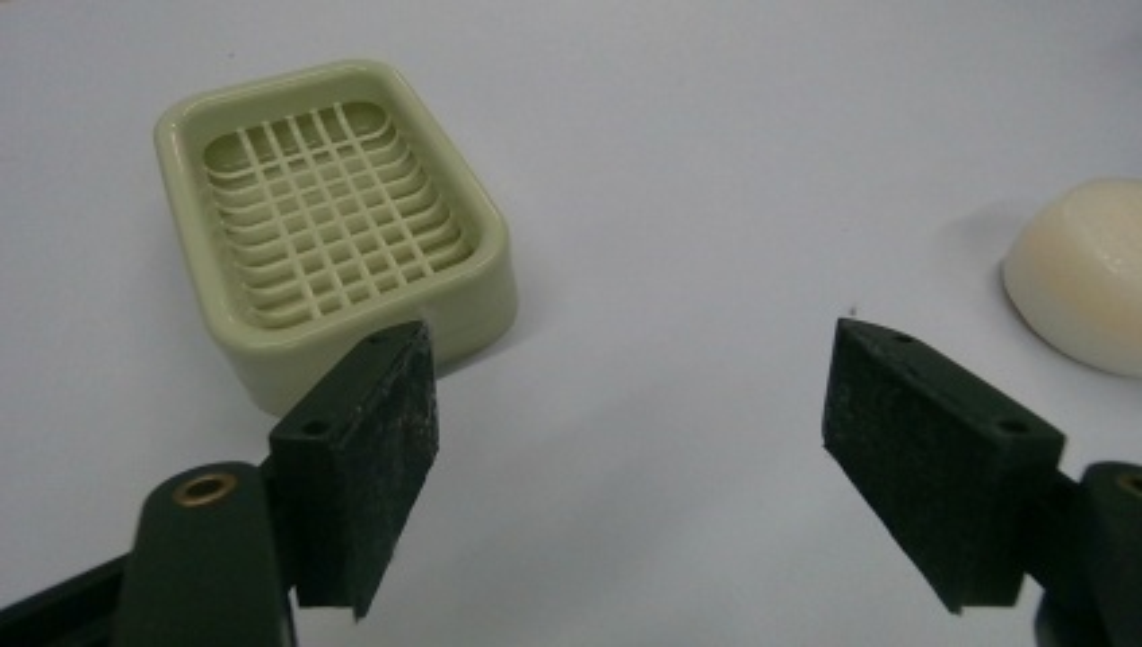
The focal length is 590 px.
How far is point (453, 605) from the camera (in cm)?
14.1
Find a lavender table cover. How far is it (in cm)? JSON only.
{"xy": [701, 163], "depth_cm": 24.5}
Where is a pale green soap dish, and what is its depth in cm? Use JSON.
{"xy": [335, 225], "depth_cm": 19.0}
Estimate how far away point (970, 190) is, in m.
0.24
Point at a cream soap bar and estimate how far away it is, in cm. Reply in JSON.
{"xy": [1086, 276], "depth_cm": 17.8}
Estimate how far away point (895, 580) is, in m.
0.15
